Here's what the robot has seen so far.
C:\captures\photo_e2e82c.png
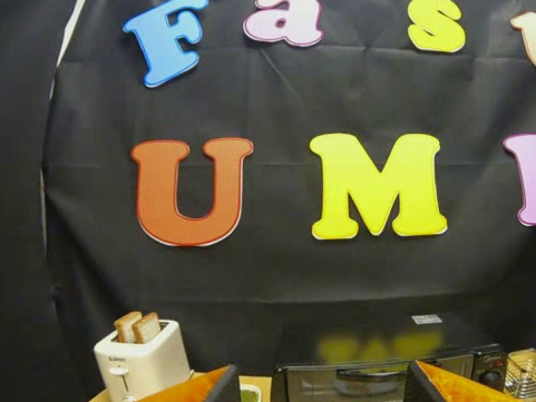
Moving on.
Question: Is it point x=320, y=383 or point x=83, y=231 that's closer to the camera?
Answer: point x=320, y=383

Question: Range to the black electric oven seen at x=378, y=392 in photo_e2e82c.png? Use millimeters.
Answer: ~382 mm

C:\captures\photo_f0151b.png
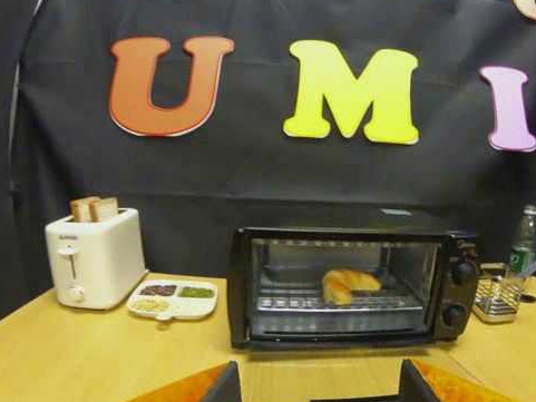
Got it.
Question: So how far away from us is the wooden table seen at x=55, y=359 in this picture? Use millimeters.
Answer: ~357 mm

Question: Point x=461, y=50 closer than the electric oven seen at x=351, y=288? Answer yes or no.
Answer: no

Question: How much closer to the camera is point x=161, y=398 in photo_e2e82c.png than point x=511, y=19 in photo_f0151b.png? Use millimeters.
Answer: 638 mm

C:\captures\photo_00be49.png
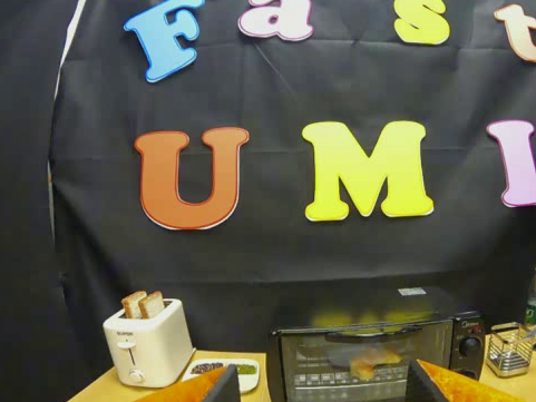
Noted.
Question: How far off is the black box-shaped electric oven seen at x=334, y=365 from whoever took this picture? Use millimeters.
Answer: ~454 mm

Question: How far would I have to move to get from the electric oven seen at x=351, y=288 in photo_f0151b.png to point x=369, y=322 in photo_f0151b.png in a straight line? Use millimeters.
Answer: ~60 mm

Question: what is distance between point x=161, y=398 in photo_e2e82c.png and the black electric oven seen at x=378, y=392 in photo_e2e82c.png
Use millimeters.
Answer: ~384 mm

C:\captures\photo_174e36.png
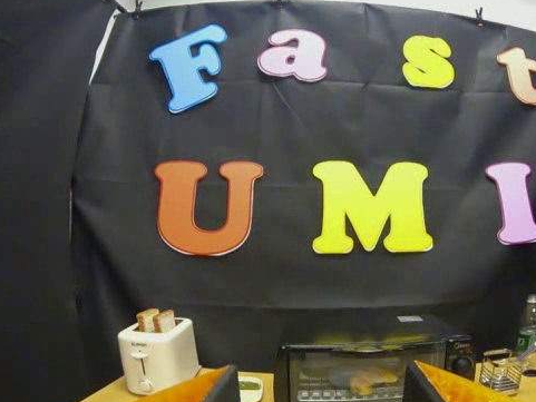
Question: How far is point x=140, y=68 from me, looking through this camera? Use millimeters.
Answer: ~1048 mm

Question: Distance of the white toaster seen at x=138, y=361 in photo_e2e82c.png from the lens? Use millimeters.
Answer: ~494 mm

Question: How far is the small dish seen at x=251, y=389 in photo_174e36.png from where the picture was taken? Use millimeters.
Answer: ~639 mm

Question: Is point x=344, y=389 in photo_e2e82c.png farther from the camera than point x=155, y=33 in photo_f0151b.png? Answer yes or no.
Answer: no

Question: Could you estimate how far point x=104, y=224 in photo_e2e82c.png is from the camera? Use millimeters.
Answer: ~808 mm

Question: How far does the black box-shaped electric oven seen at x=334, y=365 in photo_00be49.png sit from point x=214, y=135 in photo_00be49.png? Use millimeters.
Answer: ~695 mm

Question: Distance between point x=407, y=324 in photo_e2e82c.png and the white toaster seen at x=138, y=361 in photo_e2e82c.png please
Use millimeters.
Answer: ~450 mm

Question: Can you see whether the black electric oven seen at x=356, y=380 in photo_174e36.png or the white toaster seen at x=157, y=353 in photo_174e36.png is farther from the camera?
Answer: the white toaster

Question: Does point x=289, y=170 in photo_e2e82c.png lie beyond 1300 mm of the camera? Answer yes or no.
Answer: no

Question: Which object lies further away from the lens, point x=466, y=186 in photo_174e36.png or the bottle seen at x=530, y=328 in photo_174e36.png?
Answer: point x=466, y=186 in photo_174e36.png

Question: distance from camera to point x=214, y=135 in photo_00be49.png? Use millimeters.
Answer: ~917 mm

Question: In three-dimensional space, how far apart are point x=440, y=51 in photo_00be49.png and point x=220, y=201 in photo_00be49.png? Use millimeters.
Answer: ~810 mm

